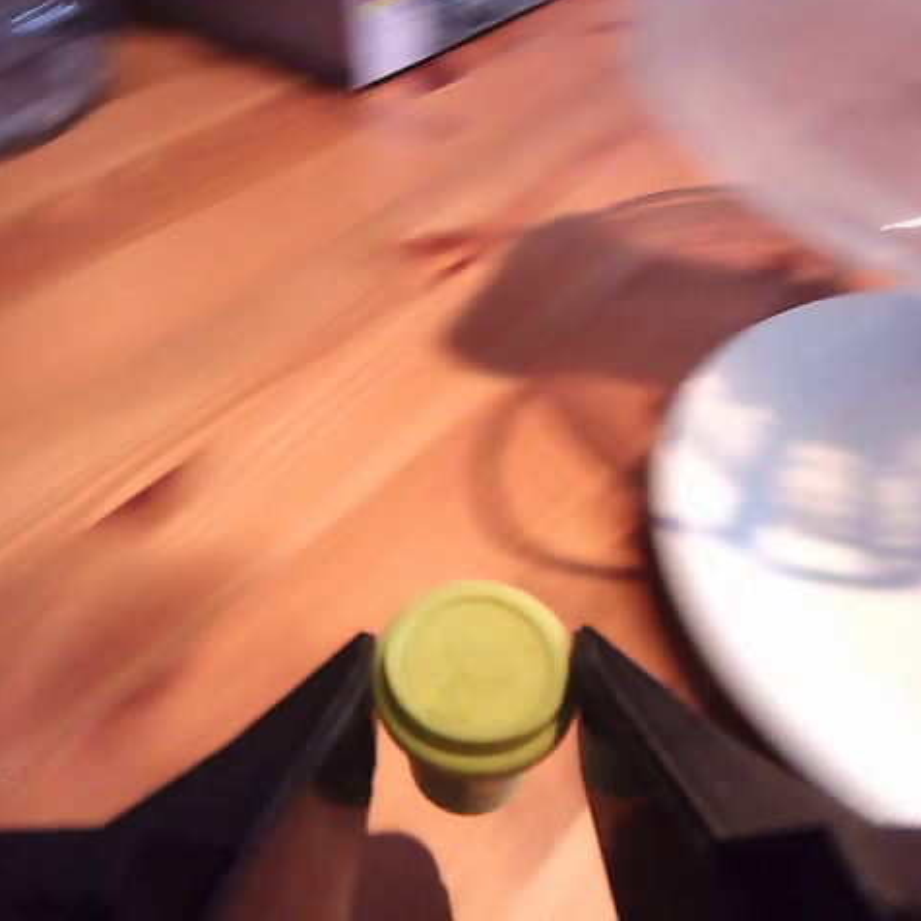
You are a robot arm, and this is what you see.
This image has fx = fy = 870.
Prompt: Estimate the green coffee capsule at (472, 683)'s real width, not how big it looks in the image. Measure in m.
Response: ~0.028 m.

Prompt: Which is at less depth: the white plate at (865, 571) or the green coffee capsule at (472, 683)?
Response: The green coffee capsule.

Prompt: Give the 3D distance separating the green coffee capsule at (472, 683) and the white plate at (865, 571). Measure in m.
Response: ~0.147 m.

